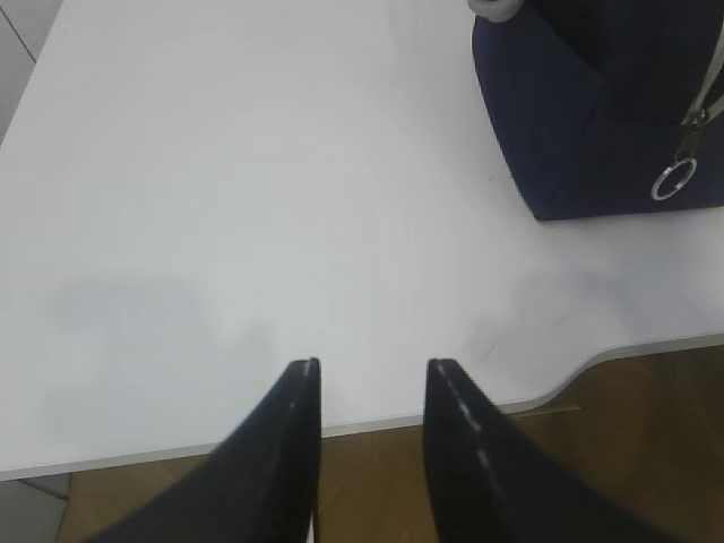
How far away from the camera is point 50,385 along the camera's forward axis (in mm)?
345

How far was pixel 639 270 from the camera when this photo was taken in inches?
13.82

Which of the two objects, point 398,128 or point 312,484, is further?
point 398,128

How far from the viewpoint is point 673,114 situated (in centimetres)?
29.1

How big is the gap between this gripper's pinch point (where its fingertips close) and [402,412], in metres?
0.202

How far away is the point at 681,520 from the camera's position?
1.014 metres

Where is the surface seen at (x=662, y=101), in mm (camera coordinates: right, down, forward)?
(153, -77, 286)

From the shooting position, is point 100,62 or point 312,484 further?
point 100,62

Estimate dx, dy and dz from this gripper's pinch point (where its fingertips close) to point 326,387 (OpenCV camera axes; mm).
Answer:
(-23, 47, 205)

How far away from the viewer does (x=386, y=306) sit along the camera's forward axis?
1.159ft

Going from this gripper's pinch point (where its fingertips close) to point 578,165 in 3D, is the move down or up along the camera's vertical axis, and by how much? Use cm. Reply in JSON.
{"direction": "up", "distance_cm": 8.2}

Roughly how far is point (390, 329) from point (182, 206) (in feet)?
0.626

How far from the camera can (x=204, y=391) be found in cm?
33.1

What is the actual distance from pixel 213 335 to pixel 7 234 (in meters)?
0.197

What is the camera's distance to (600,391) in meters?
1.168

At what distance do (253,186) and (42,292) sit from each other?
16.3cm

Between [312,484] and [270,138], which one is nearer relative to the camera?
[312,484]

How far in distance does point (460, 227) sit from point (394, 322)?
0.086 metres

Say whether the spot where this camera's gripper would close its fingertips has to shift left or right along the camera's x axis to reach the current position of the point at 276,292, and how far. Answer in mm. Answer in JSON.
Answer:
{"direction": "left", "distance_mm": 59}

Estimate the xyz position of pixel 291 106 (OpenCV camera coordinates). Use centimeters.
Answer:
(-6.1, -12.5, 47.7)

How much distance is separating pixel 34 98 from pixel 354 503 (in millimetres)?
866

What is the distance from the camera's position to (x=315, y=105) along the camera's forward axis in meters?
0.475

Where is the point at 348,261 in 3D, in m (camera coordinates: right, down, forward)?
(-0.009, 0.006, 0.376)

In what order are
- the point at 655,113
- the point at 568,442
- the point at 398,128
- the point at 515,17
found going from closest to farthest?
the point at 655,113, the point at 515,17, the point at 398,128, the point at 568,442

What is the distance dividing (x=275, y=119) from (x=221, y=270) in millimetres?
154

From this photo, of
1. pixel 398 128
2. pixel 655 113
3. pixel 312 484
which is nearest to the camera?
pixel 312 484

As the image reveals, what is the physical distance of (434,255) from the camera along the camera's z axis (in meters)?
0.373
